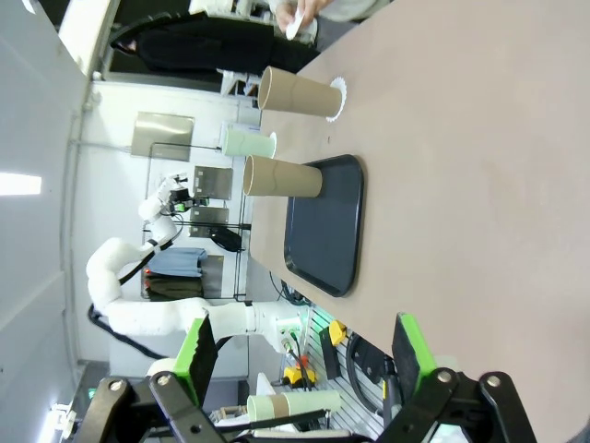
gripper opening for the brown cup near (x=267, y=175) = 6.8 centimeters.
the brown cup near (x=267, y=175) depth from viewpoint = 64.9 centimeters.
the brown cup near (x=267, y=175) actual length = 16.9 centimeters.
